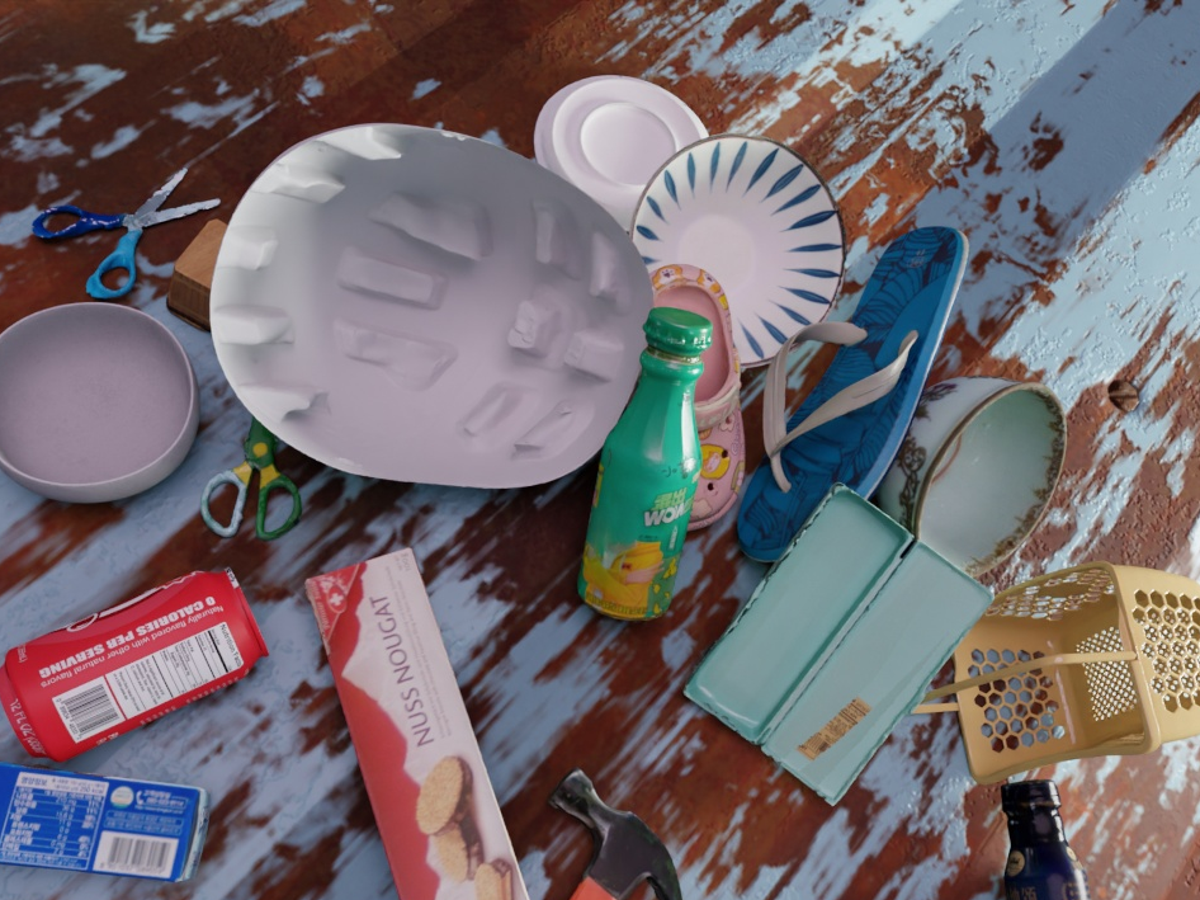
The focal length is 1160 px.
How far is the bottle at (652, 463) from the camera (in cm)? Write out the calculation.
Opposite edges: (682, 309), (618, 618)
Actual size across the line of sight: about 21.2 cm
Size in pixels = sqrt((682 - 618)^2 + (618 - 309)^2) = 316 px
Depth = focal length * actual size / size in pixels = 1160 * 21.2 / 316 = 77.8 cm
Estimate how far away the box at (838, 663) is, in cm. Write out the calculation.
Opposite edges: (924, 543), (767, 755)
Actual size across the line of sight: about 18.2 cm
Size in pixels = sqrt((924 - 767)^2 + (755 - 543)^2) = 264 px
Depth = focal length * actual size / size in pixels = 1160 * 18.2 / 264 = 80.0 cm
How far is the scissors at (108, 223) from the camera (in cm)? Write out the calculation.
Opposite edges: (111, 299), (216, 198)
Actual size across the line of sight: about 10.7 cm
Size in pixels = sqrt((216 - 111)^2 + (299 - 198)^2) = 146 px
Depth = focal length * actual size / size in pixels = 1160 * 10.7 / 146 = 85.0 cm
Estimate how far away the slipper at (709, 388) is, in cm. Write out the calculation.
Opposite edges: (686, 264), (724, 515)
Actual size across the line of sight: about 18.4 cm
Size in pixels = sqrt((724 - 686)^2 + (515 - 264)^2) = 254 px
Depth = focal length * actual size / size in pixels = 1160 * 18.4 / 254 = 84.0 cm
